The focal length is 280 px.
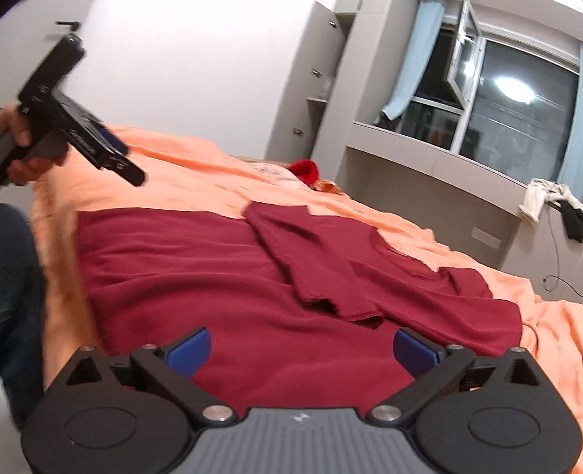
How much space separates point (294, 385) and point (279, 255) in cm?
19.5

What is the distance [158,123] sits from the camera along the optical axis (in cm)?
157.9

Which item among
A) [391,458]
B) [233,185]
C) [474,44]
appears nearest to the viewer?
[391,458]

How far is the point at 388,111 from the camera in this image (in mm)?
1983

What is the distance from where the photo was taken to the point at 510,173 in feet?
6.40

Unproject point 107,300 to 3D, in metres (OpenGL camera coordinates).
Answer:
(-0.139, -0.044, -0.179)

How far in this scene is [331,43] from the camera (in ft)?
6.99

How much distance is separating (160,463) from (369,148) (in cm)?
211.2

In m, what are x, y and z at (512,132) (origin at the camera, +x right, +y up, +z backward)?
(1.969, 0.996, -1.888)

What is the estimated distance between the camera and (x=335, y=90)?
206.1 centimetres

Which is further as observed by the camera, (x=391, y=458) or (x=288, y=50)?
(x=288, y=50)

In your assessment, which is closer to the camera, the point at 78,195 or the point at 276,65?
the point at 78,195

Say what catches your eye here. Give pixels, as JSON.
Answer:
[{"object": "window", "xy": [472, 119]}]

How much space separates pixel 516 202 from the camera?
1335 mm

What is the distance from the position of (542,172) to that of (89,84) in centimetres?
341.1

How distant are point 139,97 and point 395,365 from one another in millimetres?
1840

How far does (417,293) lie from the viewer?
327mm

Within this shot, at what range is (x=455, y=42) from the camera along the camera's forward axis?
1.49 metres
